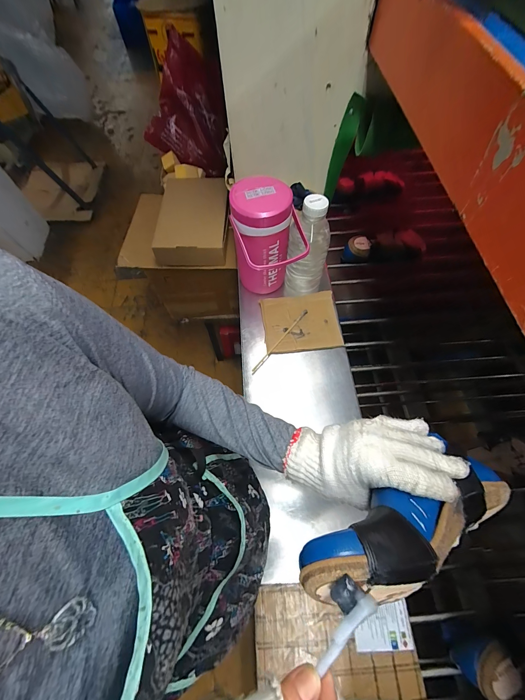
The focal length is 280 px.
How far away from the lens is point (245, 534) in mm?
329

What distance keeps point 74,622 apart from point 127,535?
48 mm

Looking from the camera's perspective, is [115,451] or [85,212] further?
[85,212]

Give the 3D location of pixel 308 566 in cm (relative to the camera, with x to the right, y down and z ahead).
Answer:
(3.2, 15.0, 19.3)

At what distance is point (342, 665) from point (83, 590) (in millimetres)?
473

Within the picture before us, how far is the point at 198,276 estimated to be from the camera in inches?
35.60

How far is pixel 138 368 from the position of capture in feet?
0.82

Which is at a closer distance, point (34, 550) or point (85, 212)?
point (34, 550)

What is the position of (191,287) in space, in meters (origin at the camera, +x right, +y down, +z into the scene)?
(-0.244, -0.215, 0.966)

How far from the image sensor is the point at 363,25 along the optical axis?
475mm

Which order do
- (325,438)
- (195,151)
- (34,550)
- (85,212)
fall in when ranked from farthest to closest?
(85,212) → (195,151) → (325,438) → (34,550)

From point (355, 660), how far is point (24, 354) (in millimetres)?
591

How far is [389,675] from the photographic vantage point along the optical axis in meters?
0.41

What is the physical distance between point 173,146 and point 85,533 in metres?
1.24

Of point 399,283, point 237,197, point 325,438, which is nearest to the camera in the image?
point 325,438

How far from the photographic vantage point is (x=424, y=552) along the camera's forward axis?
0.19 metres

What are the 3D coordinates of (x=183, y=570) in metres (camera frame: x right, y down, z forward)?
(-0.051, 0.143, 0.181)

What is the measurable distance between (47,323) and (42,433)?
60 mm

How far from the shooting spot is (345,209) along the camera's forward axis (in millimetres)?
951

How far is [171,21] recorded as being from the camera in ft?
3.36

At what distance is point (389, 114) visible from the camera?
0.56 meters

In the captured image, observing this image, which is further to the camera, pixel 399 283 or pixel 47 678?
pixel 399 283

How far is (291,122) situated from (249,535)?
30.22 inches
